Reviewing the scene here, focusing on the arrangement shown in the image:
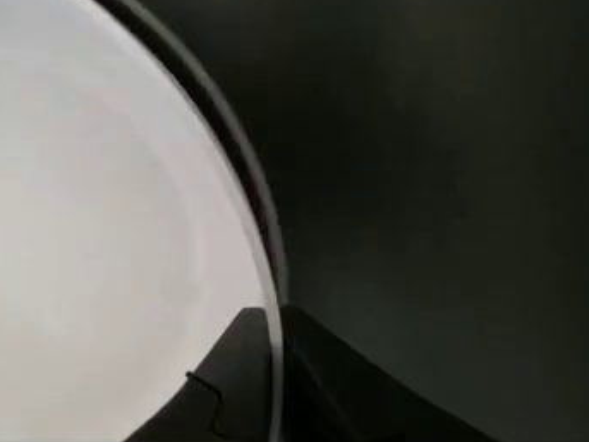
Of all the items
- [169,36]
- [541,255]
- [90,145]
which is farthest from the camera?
[541,255]

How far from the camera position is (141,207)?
0.125 metres

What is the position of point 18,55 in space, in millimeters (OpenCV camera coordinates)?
(-58, -35, 110)

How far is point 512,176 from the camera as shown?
6.88 inches

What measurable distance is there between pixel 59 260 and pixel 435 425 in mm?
99

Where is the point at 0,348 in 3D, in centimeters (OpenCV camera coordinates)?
(-7.6, 3.3, 13.4)

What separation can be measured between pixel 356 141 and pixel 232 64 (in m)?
0.043

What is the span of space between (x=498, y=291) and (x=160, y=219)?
0.113 metres

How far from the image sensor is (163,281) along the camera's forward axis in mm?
127

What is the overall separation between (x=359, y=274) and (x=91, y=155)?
0.093 meters

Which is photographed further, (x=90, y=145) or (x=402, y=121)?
(x=402, y=121)

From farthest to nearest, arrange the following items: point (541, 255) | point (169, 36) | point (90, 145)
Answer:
point (541, 255)
point (169, 36)
point (90, 145)

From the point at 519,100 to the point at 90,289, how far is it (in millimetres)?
130

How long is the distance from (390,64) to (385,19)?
12mm

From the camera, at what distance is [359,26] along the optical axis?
162mm

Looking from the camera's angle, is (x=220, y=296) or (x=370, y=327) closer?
(x=220, y=296)

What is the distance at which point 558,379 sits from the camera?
0.630ft

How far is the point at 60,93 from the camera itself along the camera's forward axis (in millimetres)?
115

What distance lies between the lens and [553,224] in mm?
179

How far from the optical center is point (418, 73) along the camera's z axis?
0.166m

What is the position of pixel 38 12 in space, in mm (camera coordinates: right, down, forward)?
(-49, -40, 103)

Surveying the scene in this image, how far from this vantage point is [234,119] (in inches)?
6.53

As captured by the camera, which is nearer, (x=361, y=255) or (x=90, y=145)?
(x=90, y=145)
